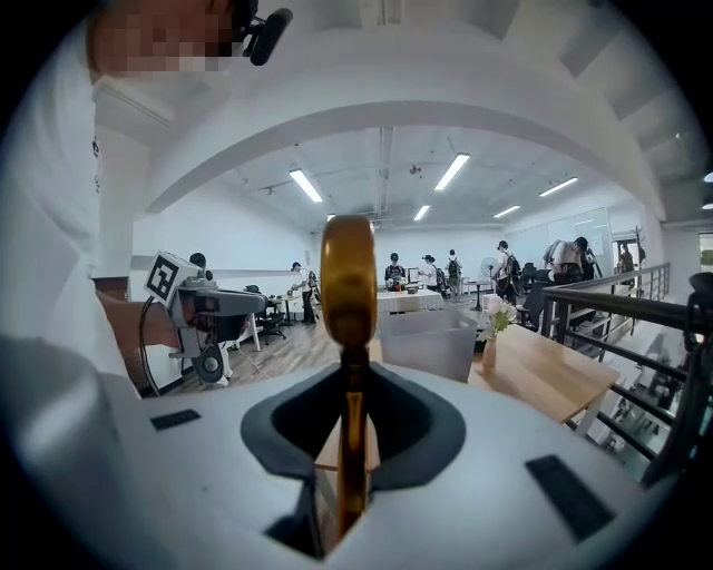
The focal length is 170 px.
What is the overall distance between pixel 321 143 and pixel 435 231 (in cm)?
485.0

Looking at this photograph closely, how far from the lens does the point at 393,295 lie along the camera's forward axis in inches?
113.53

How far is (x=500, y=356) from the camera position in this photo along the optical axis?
0.626 m

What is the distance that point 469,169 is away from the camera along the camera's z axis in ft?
10.570

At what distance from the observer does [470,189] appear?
4.200 metres

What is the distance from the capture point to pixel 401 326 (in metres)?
0.771

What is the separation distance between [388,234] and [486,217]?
12.904 feet

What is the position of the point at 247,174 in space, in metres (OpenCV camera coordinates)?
(-2.029, -2.041, 2.488)

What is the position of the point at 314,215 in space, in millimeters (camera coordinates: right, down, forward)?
(-1360, -2211, 5162)

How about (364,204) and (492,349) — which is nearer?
(492,349)

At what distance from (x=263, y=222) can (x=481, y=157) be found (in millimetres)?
5300

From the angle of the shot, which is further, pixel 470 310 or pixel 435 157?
pixel 470 310

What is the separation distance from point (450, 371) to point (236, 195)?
4024mm

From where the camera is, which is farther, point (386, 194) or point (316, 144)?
point (386, 194)

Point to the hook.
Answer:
(347, 278)

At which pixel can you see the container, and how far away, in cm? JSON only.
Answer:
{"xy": [430, 343], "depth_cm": 51.0}

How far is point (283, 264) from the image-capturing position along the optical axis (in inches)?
174.18

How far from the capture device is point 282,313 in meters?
3.561

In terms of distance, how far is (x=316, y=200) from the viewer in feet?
10.844
